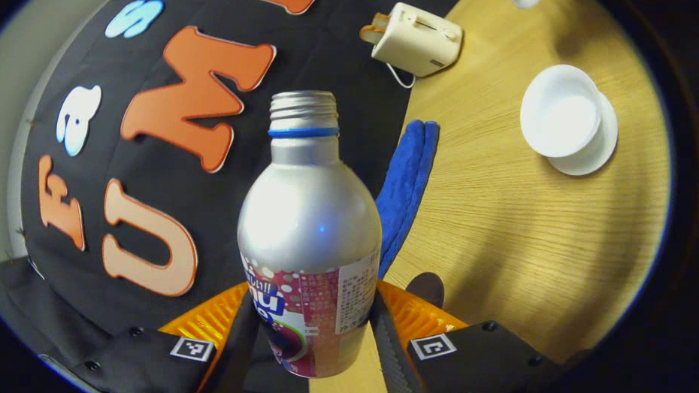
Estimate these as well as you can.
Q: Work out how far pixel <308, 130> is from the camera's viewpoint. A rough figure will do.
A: It's about 8 centimetres away.
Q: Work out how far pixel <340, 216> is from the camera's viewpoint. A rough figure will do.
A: It's about 8 centimetres away.
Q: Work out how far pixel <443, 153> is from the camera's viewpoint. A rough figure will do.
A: It's about 40 centimetres away.
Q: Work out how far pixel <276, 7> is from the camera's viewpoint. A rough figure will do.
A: It's about 45 centimetres away.
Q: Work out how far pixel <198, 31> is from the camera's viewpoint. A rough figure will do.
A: It's about 39 centimetres away.
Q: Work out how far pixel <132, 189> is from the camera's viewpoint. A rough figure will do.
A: It's about 38 centimetres away.
